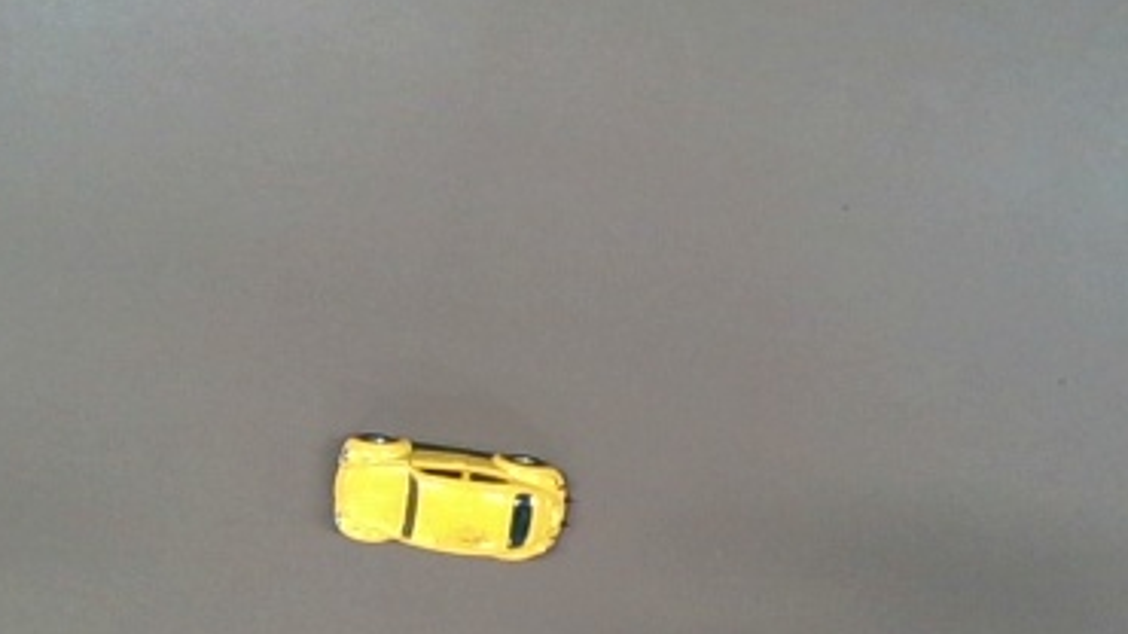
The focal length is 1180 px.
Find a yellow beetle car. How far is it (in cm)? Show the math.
Pixel: (452, 504)
Opposite edges: (334, 484), (567, 517)
Size in pixels = sqrt((567 - 334)**2 + (517 - 484)**2) = 235 px
Actual size ~ 10.7 cm
Distance = focal length * actual size / size in pixels = 1180 * 10.7 / 235 = 53.7 cm
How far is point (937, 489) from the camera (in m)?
0.551
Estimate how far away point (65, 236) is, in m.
0.545
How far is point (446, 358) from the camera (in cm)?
54.9
